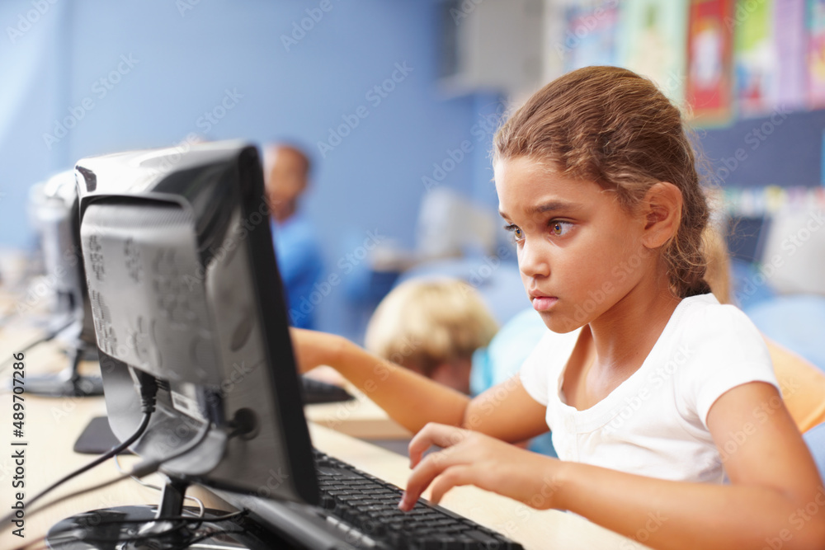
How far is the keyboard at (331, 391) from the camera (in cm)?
128.9
